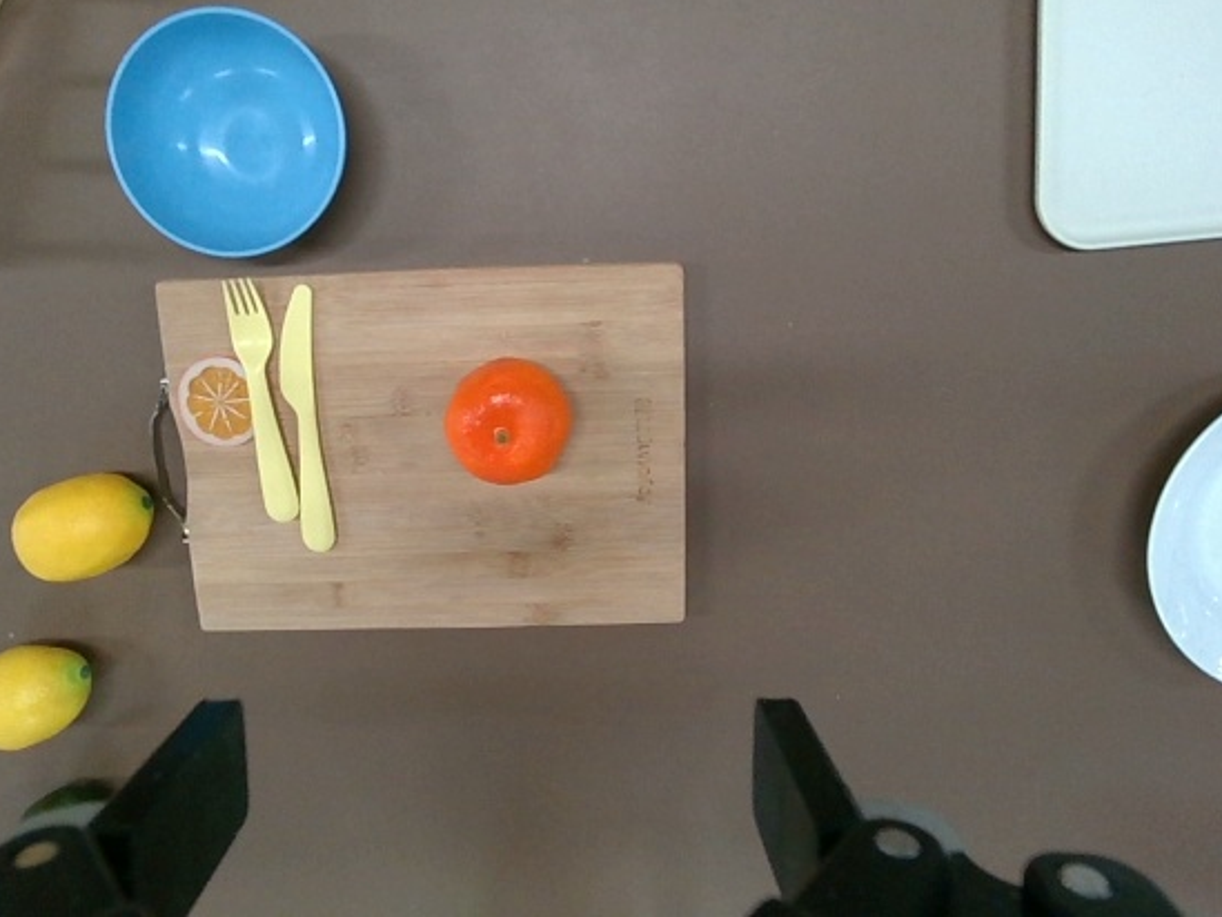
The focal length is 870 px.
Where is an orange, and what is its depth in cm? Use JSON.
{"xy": [508, 415], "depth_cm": 49.0}
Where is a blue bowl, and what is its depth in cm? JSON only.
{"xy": [225, 127], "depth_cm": 51.9}
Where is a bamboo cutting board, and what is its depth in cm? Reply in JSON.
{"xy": [439, 548], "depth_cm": 56.8}
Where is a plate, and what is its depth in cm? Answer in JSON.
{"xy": [1205, 537], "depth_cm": 55.5}
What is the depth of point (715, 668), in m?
0.594
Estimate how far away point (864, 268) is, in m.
0.538
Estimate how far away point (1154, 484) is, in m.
0.563
